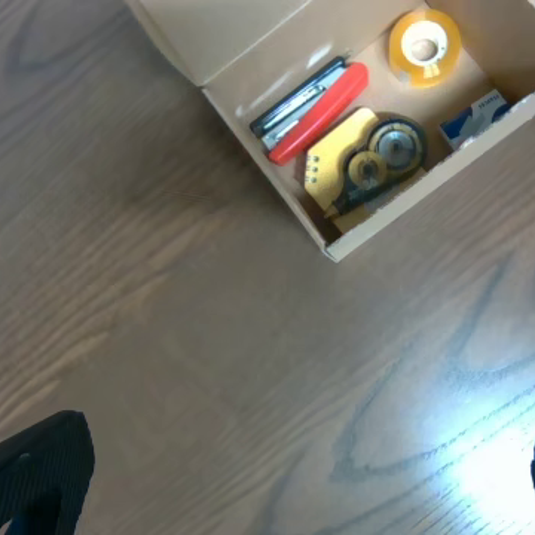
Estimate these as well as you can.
Query: Measuring x from the photo's centre, increasing to the left, is the yellow notepad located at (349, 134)'s horizontal error positive or negative?
Result: Negative
Query: If a spotlight crossed the photo starting at the left edge, would it light the yellow notepad after or before lighting the centre?
Result: After
